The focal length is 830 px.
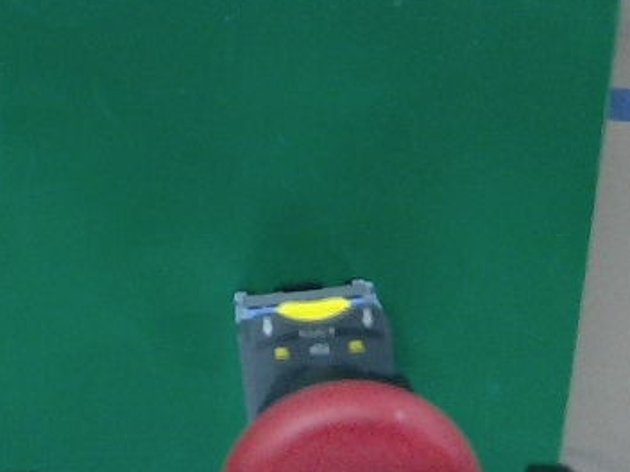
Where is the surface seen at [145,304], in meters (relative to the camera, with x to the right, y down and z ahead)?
(-0.037, 0.015, 0.182)

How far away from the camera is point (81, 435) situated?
7.31 inches

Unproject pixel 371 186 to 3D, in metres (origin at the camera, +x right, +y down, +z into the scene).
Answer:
(0.012, -0.011, 0.184)

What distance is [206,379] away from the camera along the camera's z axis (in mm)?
187

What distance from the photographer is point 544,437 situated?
19.9 cm

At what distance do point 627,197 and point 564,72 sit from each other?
10.0 cm

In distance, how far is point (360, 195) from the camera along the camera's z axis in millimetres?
184

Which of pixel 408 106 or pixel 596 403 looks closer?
pixel 408 106

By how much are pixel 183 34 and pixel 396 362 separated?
0.086m

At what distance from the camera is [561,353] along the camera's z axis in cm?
19.6

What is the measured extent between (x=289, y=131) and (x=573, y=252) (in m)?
0.068

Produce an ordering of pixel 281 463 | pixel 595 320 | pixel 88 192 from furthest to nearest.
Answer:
pixel 595 320 > pixel 88 192 > pixel 281 463

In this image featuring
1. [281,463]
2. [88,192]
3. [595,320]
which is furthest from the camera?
[595,320]

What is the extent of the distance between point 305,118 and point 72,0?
5.5 centimetres

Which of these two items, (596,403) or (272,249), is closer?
(272,249)

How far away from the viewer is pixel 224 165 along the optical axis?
0.585ft

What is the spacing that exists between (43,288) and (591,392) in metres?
0.184

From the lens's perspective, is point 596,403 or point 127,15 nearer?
point 127,15

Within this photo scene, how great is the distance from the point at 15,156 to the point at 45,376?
0.163 ft

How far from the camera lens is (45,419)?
0.184m

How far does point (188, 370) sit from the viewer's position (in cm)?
18.6

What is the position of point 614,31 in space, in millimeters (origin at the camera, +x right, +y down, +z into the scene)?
(63, -44, 183)

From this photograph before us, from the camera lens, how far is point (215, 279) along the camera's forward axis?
7.21 inches
